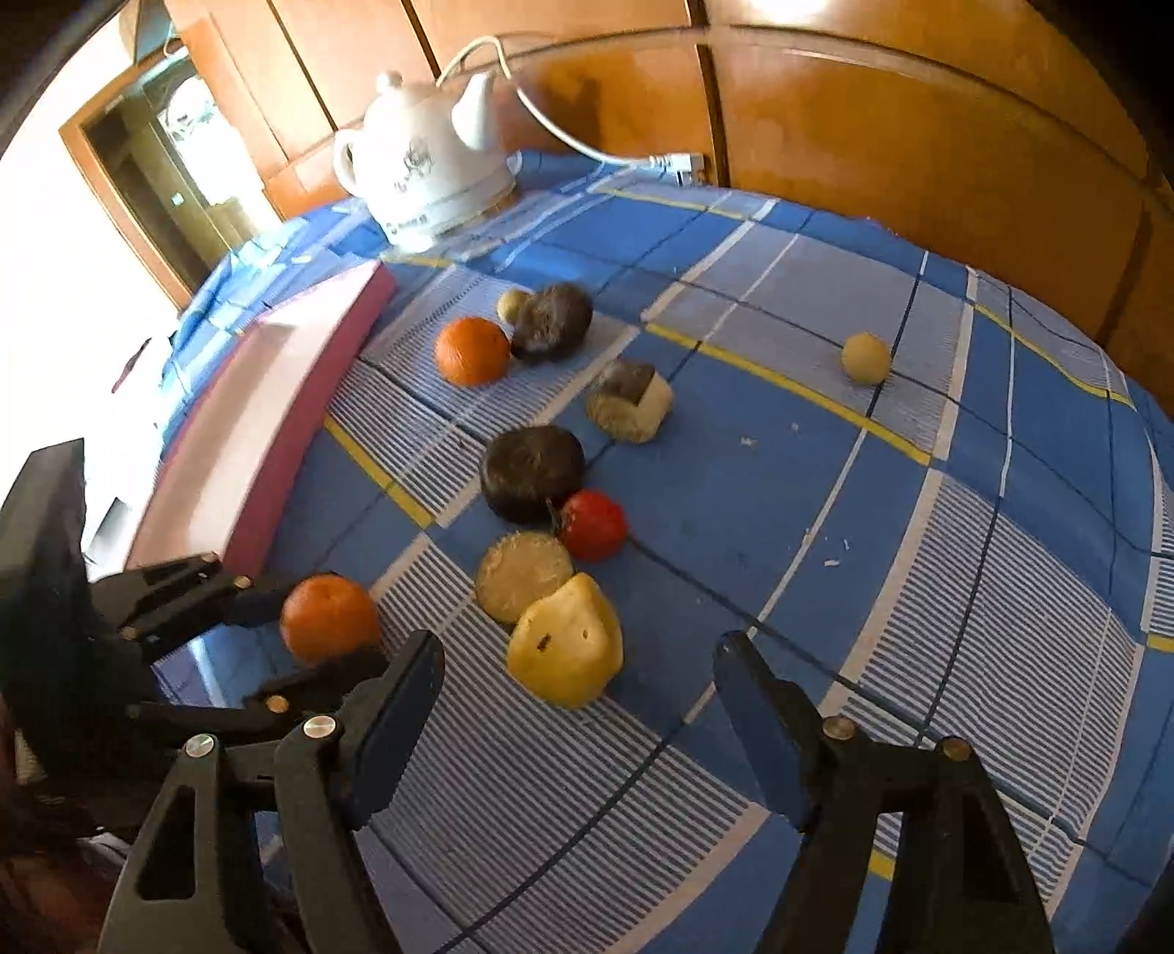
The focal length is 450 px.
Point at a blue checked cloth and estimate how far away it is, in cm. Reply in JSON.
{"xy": [954, 515], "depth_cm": 14.0}
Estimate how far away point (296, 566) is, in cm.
20.1
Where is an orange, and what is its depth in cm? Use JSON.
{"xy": [472, 352], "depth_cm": 20.9}
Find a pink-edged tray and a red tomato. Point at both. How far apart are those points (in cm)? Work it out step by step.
Pink-edged tray: at (294, 397), depth ≈ 22.7 cm
Red tomato: at (593, 524), depth ≈ 15.7 cm
Offset across the image ≈ 19.1 cm
Depth offset = 22.7 - 15.7 = 7.0 cm
Straight-line distance = √(offset across the image² + depth offset²) = √(19.1² + 7.0²) = 20.3 cm
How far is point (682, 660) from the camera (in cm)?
14.6
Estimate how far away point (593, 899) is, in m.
0.107
